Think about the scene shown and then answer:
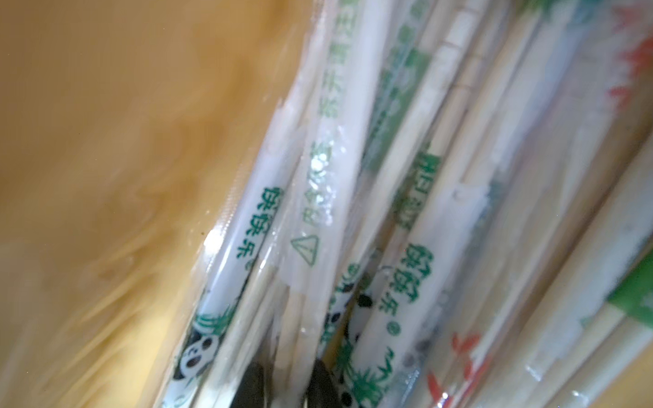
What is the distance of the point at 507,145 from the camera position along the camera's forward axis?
0.077 meters

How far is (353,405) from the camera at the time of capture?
0.251ft

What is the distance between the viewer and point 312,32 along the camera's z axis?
7.1 centimetres

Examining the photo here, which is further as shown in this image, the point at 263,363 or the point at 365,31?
the point at 263,363

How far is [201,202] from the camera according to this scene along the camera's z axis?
0.082 m

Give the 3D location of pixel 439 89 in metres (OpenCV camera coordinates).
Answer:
(0.026, -0.025, 0.075)

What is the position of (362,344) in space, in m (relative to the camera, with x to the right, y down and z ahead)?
(0.010, 0.037, 0.089)

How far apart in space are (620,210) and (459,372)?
5.3cm

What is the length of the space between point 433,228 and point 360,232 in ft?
0.059

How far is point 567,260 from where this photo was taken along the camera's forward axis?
8.6 cm

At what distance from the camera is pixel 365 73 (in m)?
0.069

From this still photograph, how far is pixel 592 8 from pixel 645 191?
1.53 inches

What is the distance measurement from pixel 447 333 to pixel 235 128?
77 mm

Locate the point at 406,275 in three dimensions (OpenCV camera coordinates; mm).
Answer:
(20, 18, 84)

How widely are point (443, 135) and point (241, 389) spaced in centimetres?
7.9

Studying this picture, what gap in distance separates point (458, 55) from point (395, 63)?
0.044ft

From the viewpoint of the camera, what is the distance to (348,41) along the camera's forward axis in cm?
6.9

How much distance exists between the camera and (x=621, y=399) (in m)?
0.095

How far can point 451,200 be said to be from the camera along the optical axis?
0.079 meters
